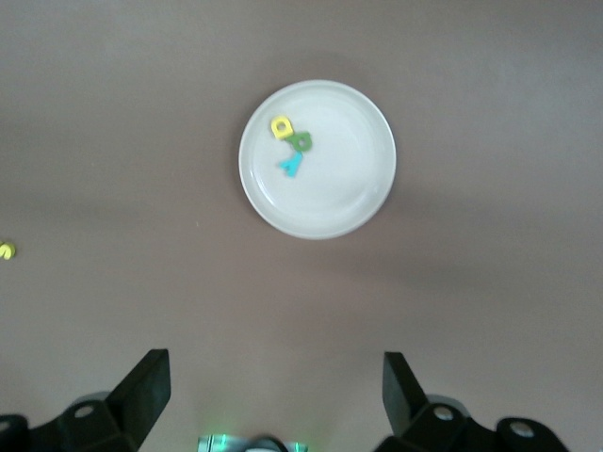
(1) Need depth of the spot at pixel column 171, row 120 from the camera. [m]
Solution: about 0.456 meters
(2) Need the camera-distance difference: the spot at pixel column 457, row 350 minus the spot at pixel column 501, row 93. [m]
Solution: about 0.134 meters
(3) Depth reading at the spot at pixel column 522, row 405? [m]
Solution: about 0.647 meters
(4) Could you estimate how far the spot at pixel column 483, row 168 is from the camera? [m]
Solution: about 0.496 meters
(5) Tell me the distance from the camera to the spot at pixel column 470, row 352. [m]
Solution: about 0.601 meters
(6) The spot at pixel column 171, row 120 to the spot at pixel column 470, row 352, how far? [m]
Solution: about 0.578 meters
